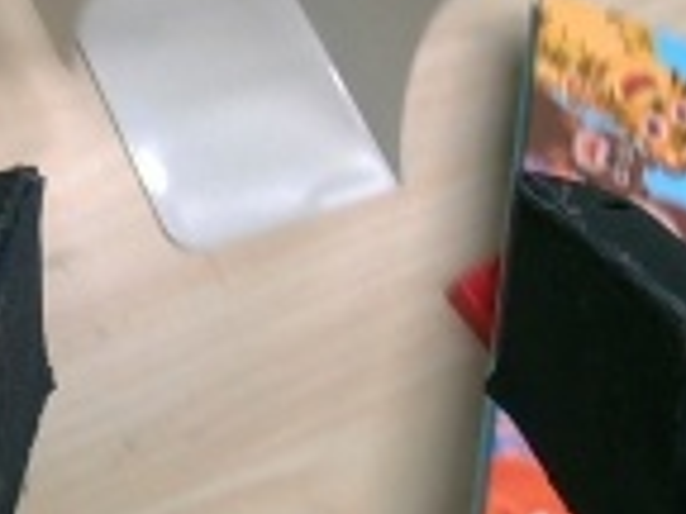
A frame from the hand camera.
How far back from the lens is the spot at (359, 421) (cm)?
31.4
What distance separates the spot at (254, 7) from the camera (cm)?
37.2
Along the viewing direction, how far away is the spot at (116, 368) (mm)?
294
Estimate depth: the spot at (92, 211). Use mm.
313
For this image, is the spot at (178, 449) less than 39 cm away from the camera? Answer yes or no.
Yes
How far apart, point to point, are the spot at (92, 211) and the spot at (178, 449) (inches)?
3.1
